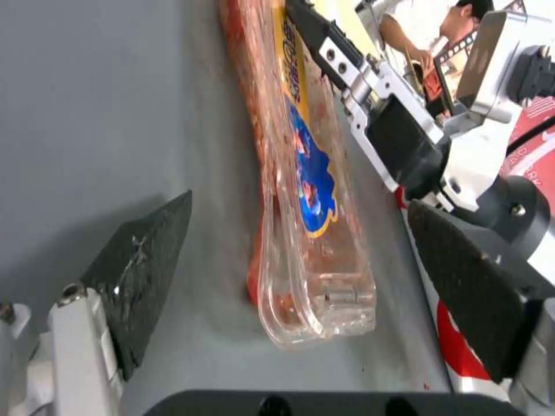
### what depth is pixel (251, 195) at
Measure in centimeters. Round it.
17 centimeters

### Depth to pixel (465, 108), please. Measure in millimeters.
175 millimeters

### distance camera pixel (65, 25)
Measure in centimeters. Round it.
11 centimeters

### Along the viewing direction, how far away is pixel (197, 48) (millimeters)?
174 millimeters

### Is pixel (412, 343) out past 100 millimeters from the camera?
yes

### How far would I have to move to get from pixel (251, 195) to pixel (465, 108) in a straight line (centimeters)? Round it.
14 centimeters

